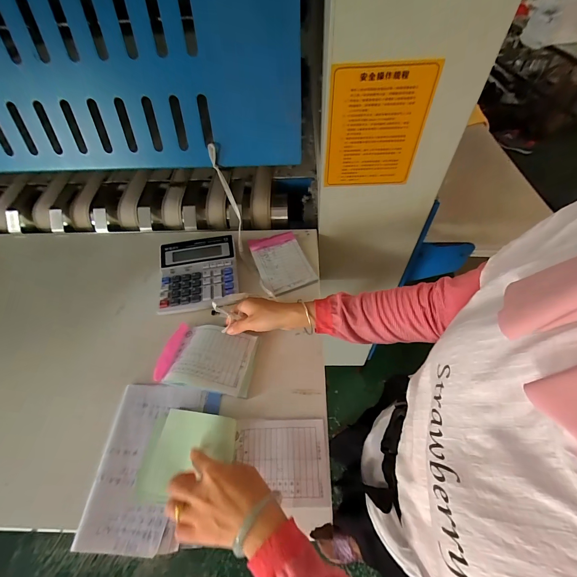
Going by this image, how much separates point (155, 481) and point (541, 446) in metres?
0.446

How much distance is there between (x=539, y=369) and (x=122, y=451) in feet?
1.660

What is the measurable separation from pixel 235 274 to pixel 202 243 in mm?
109

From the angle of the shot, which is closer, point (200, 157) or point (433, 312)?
point (433, 312)

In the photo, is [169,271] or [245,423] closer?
[245,423]

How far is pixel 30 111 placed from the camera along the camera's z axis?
20.82 inches

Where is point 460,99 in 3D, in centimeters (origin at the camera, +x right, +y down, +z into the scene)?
(26.5, -29.0, 44.2)

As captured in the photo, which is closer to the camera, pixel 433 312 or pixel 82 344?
pixel 433 312

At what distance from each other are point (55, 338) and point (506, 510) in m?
0.689

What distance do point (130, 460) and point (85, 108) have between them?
601mm

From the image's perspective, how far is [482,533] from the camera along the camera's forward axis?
16.6 cm

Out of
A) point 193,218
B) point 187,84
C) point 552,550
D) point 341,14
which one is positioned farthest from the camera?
point 193,218

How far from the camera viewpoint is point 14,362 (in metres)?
0.519

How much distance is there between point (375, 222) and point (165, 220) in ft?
1.678

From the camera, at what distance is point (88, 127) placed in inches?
21.24

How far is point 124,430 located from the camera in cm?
43.8

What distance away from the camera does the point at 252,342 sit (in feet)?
1.614

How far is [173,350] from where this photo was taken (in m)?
0.500

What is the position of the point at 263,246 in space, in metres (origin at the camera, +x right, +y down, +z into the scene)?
(-0.055, -0.091, 0.629)

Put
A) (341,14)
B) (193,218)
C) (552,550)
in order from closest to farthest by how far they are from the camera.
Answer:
(552,550)
(341,14)
(193,218)

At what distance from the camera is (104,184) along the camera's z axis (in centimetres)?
75.8

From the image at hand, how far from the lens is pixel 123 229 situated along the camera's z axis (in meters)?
0.711

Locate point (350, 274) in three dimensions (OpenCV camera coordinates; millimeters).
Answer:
(171, -37, 788)
